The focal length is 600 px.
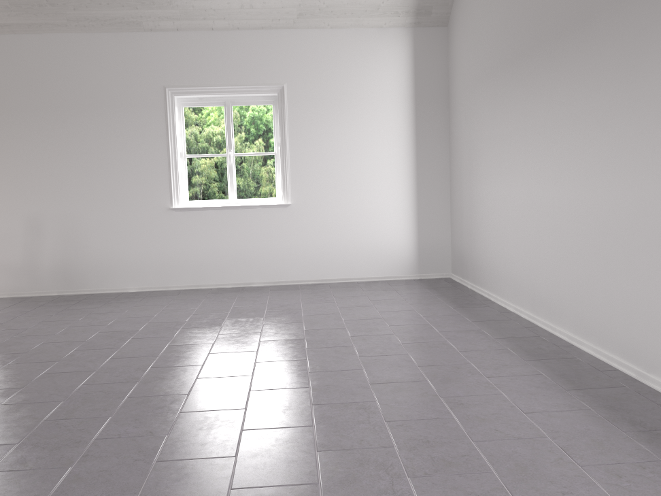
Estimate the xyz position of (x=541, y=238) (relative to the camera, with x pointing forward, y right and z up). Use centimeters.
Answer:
(412, 145, 7)

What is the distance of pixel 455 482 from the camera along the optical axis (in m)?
2.03

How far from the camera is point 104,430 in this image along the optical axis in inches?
102

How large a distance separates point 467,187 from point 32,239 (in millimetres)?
4423

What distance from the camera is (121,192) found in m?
6.21

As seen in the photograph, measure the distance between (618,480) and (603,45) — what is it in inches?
89.4

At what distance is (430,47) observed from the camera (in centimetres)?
628

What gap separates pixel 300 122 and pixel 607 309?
3.85 m

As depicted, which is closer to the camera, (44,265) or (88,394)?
(88,394)

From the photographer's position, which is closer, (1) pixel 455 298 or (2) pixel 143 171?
(1) pixel 455 298

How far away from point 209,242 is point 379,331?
274cm

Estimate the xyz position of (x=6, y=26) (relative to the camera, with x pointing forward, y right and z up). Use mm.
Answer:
(5905, -3177, 2167)

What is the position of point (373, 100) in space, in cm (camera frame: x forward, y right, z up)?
(629, 45, 154)

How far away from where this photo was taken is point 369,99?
6.29 meters

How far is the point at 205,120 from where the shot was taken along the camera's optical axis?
640 cm

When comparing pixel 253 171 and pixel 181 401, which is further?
pixel 253 171

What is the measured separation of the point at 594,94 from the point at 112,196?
4693 millimetres

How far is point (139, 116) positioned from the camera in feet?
20.2

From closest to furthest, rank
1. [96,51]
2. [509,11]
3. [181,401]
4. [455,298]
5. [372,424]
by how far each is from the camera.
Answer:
[372,424] < [181,401] < [509,11] < [455,298] < [96,51]

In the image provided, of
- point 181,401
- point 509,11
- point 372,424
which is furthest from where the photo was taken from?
point 509,11

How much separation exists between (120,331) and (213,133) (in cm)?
270

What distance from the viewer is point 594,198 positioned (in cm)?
339

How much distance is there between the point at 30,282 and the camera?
6.23m
